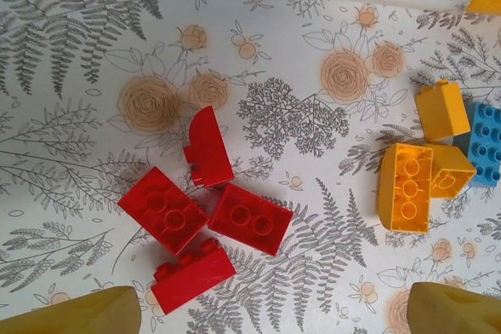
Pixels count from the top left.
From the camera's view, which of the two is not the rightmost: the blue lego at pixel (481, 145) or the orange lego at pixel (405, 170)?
The orange lego

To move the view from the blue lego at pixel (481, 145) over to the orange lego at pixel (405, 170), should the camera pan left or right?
Left

